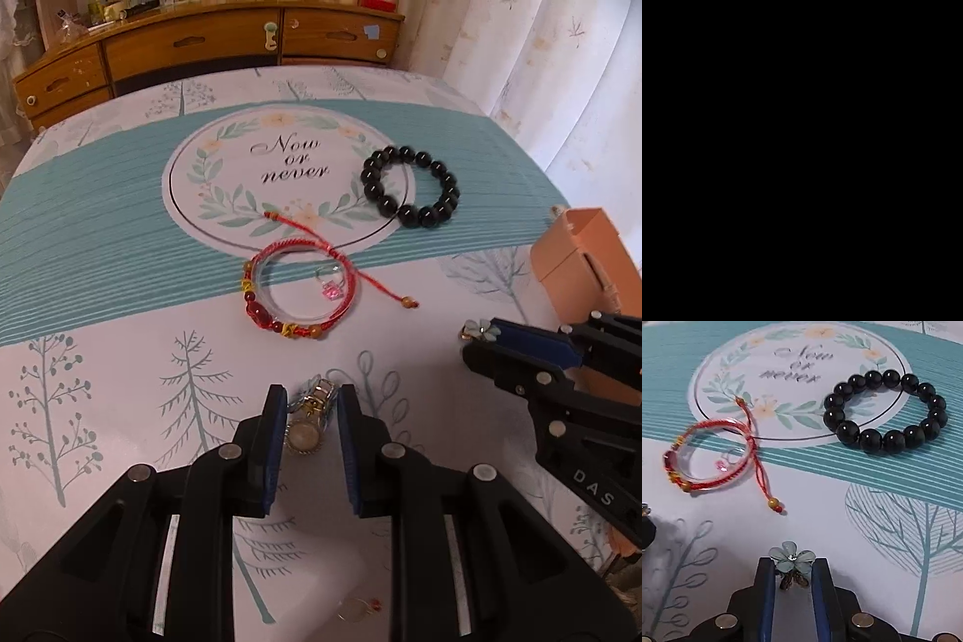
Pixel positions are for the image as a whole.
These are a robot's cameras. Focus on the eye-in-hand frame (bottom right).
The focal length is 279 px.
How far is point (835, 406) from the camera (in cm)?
18.5
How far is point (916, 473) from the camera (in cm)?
16.2
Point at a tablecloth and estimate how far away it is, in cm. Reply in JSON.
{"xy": [938, 479], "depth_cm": 15.8}
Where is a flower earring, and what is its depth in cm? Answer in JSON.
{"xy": [790, 557], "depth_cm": 12.5}
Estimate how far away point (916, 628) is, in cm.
11.7
